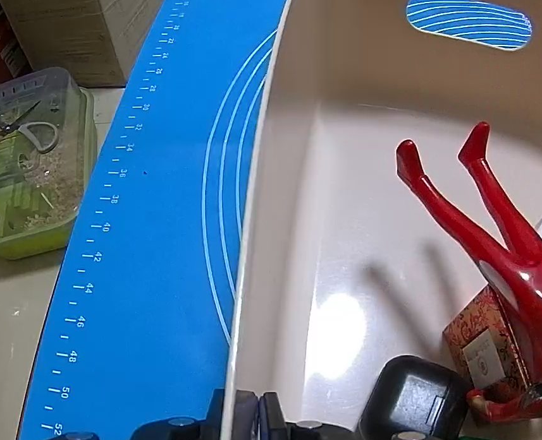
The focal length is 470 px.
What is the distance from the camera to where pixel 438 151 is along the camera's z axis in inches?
11.57

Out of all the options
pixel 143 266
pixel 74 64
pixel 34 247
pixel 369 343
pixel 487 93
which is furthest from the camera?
pixel 74 64

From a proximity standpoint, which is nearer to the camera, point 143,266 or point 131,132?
point 143,266

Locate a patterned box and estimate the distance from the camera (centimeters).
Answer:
[487,344], 18.3 centimeters

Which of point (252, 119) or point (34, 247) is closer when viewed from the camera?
point (252, 119)

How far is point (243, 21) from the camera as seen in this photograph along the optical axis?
37.8cm

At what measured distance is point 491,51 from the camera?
266mm

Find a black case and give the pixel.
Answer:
[415, 398]

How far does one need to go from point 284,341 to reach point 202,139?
0.490 feet

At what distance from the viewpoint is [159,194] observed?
281 mm

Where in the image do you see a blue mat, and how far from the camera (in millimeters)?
[146, 193], 281 millimeters

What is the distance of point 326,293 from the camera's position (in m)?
0.240

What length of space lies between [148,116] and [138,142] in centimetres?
2.5

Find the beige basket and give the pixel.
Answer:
(266, 142)

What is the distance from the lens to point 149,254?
259mm

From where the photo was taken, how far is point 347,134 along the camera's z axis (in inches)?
11.77

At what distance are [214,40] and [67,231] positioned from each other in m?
0.507

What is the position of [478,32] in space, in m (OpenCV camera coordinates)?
(0.186, -0.175, 0.375)

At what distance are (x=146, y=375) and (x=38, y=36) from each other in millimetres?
948

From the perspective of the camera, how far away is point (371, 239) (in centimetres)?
25.8

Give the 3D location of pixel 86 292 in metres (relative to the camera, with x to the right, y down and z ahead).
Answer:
(-0.102, 0.038, 0.246)
